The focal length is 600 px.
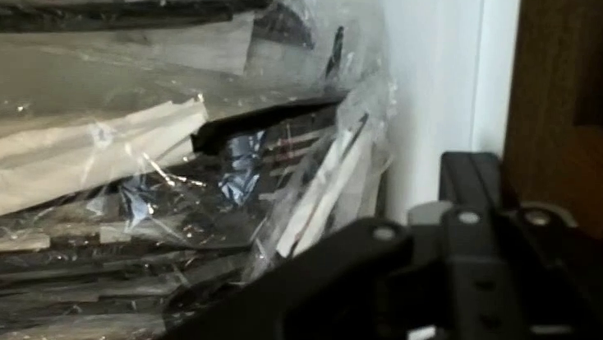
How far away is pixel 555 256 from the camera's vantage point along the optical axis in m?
0.108

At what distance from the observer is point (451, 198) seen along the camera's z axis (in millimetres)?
143

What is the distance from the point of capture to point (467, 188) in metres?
0.143

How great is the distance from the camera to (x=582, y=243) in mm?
116

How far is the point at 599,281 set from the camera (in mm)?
96

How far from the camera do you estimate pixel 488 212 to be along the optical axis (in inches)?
5.21

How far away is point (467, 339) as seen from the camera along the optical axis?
0.084 m

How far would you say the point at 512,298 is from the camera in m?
0.093
